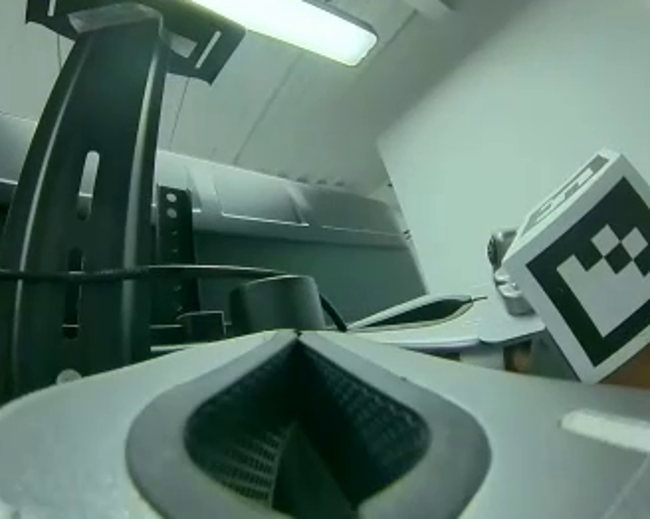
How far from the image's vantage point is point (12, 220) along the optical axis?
99 mm

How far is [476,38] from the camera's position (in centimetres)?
103.7

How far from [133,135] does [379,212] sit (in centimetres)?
49.2

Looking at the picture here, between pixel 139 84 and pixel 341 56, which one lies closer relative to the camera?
pixel 139 84

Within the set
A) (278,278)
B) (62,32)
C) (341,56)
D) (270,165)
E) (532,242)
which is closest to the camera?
(532,242)

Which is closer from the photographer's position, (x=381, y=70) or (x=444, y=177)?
(x=444, y=177)

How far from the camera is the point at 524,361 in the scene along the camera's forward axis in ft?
0.388

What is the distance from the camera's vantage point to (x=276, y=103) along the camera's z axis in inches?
67.63

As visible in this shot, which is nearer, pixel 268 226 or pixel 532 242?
pixel 532 242

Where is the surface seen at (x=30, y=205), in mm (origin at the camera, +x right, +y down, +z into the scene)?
(-144, -19, 106)

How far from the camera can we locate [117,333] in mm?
125

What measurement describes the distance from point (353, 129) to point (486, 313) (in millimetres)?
2274

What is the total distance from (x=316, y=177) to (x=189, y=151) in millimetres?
1219

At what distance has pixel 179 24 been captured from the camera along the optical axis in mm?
249

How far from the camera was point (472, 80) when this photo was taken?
110.4cm

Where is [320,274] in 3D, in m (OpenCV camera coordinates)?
(-0.006, 0.019, 0.380)

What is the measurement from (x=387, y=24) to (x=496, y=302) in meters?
1.737

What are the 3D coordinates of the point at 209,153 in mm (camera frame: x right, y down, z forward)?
(-864, -770, 2015)

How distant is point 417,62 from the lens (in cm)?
130.8

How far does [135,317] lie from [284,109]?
1.947 metres

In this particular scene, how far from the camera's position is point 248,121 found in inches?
71.22

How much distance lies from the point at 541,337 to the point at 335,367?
0.276 ft

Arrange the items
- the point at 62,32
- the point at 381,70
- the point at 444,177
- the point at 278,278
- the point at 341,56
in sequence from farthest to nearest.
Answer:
the point at 381,70
the point at 444,177
the point at 341,56
the point at 62,32
the point at 278,278
